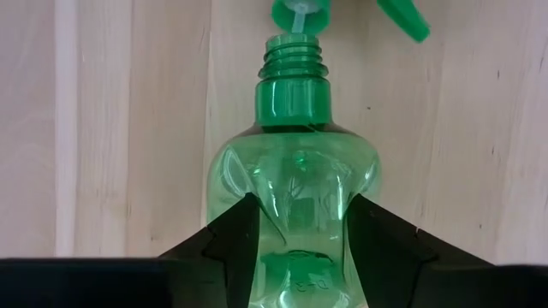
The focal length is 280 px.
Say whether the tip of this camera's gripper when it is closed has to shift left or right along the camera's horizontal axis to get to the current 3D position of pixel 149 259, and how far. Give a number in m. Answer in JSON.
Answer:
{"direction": "left", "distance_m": 0.026}

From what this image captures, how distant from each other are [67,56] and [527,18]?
0.291 metres

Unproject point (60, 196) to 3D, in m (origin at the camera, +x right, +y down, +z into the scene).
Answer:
(-0.145, 0.027, 0.184)

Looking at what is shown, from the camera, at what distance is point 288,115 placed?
11.4 cm

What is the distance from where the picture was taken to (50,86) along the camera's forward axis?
0.178 meters

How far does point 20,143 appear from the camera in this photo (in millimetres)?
181

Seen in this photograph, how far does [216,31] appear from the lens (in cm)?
17.3

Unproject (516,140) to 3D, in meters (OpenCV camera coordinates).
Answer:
(0.156, -0.010, 0.177)

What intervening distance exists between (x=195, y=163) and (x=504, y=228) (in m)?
0.210

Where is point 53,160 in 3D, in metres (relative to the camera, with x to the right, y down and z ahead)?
(-0.148, 0.003, 0.182)

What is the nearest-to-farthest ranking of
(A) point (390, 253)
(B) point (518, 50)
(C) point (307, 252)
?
1. (A) point (390, 253)
2. (C) point (307, 252)
3. (B) point (518, 50)

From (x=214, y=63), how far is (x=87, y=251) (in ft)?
0.505

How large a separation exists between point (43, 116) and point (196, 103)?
102 mm

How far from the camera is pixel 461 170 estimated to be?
180mm

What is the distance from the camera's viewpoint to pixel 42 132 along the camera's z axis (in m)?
0.180

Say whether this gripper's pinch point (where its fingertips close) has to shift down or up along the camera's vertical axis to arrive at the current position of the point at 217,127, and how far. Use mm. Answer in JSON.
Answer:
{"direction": "up", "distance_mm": 38}

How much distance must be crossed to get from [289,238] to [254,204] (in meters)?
0.019

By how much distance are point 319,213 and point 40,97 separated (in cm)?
19.6

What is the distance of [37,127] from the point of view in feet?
0.591

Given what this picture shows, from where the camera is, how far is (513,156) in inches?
7.03

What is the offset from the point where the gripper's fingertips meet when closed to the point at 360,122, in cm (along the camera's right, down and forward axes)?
(4.4, -4.1, 6.8)

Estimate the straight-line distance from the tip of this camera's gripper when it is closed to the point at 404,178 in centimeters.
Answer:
10.3

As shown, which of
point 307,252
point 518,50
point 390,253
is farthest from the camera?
point 518,50

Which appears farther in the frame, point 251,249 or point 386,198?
point 386,198

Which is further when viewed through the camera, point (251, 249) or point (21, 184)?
point (21, 184)

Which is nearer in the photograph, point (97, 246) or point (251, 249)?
point (251, 249)

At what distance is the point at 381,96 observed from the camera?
17.6 cm
